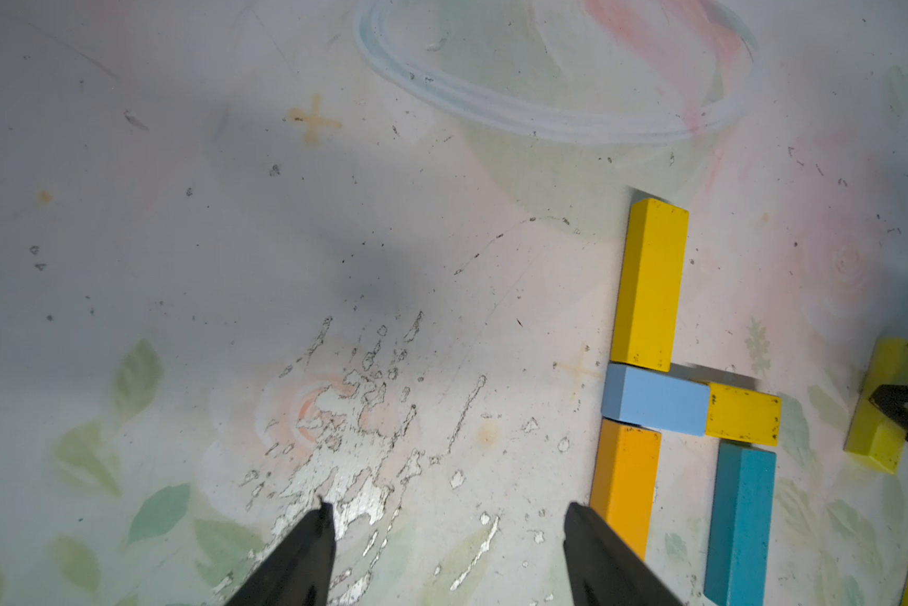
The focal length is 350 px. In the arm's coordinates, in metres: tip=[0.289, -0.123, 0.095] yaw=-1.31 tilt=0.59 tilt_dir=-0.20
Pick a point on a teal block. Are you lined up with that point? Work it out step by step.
Teal block: pixel (745, 471)
Going straight down, the gripper lands at: (403, 428)
Offset right in the picture ≈ 0.204 m
Offset up in the picture ≈ -0.036 m
Picture right, in the arm's axes = (cos(yaw), sin(yaw)) = (cos(-1.31), sin(-1.31)) = (0.258, -0.966)
Picture up, in the arm's axes = (-sin(yaw), cos(yaw)) = (0.966, 0.258)
Move = offset right * picture right + offset up * picture up = 0.204 * (0.258, -0.966) + (-0.036) * (0.966, 0.258) = (0.018, -0.206) m
Target = tip + move = (0.289, -0.123) + (0.018, -0.206) = (0.307, -0.329) m
Length of the move = sqrt(0.018^2 + (-0.206)^2) = 0.207 m
Lined up (within 0.02 m)? 0.207 >= 0.02, so no
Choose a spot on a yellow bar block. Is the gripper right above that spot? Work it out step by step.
Yellow bar block: pixel (745, 414)
Going straight down, the gripper lands at: (403, 428)
Offset right in the picture ≈ 0.203 m
Offset up in the picture ≈ -0.003 m
Picture right, in the arm's axes = (cos(yaw), sin(yaw)) = (cos(-1.31), sin(-1.31)) = (0.258, -0.966)
Picture up, in the arm's axes = (-sin(yaw), cos(yaw)) = (0.966, 0.258)
Move = offset right * picture right + offset up * picture up = 0.203 * (0.258, -0.966) + (-0.003) * (0.966, 0.258) = (0.049, -0.197) m
Target = tip + move = (0.289, -0.123) + (0.049, -0.197) = (0.338, -0.320) m
Length of the move = sqrt(0.049^2 + (-0.197)^2) = 0.203 m
Lined up (within 0.02 m)? 0.203 >= 0.02, so no
